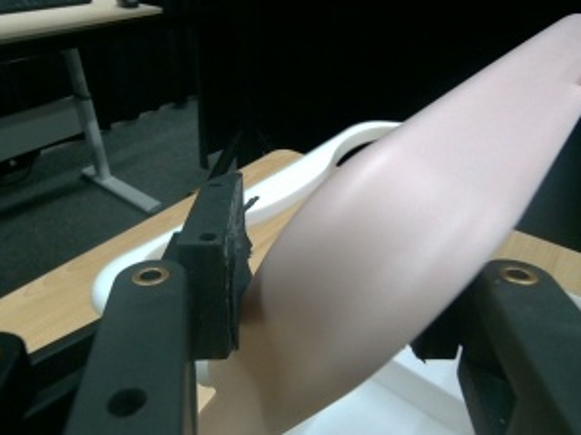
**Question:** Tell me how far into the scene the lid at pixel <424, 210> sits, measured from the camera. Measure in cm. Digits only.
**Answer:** 7.3

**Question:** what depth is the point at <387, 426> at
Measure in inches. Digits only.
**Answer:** 8.2

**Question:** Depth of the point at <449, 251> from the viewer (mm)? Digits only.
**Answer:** 71

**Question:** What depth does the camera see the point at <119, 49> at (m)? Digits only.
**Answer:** 2.159

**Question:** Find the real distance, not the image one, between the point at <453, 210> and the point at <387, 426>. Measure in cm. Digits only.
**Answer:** 17.3

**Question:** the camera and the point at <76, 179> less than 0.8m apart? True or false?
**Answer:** false

